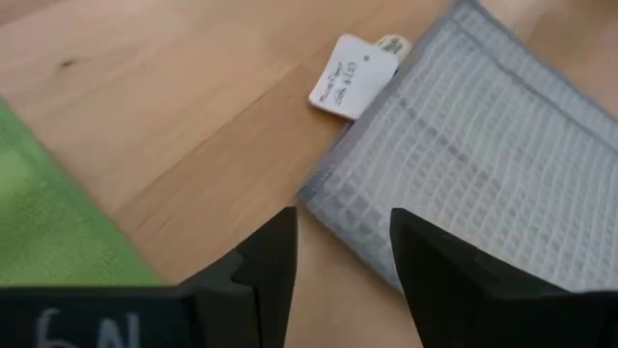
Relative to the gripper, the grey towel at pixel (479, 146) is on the right.
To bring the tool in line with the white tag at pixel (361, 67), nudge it right.
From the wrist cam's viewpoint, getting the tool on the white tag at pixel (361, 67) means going up.
